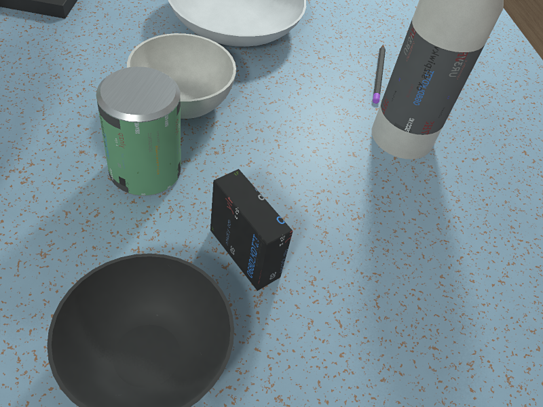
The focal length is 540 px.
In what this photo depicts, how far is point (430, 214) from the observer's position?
1.915ft

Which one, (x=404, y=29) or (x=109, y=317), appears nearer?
(x=109, y=317)

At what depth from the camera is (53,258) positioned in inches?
19.40

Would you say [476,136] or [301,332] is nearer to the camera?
[301,332]

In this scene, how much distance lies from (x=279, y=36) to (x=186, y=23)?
119 millimetres

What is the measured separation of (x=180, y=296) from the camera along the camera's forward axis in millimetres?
463

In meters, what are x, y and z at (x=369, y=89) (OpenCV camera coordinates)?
(0.128, -0.148, 0.703)

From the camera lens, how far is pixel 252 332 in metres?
0.47

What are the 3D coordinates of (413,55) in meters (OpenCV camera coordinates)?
(0.142, -0.148, 0.541)

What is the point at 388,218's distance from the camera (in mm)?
573

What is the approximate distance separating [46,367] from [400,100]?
1.399 ft

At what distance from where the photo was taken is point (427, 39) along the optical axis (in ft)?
1.70

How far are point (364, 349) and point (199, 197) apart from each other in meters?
0.22

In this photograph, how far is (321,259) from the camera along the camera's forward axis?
1.736 feet

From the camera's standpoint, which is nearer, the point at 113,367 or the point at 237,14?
the point at 113,367

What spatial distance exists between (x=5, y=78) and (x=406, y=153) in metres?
0.48

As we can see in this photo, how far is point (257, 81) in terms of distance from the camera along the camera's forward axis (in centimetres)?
68.6
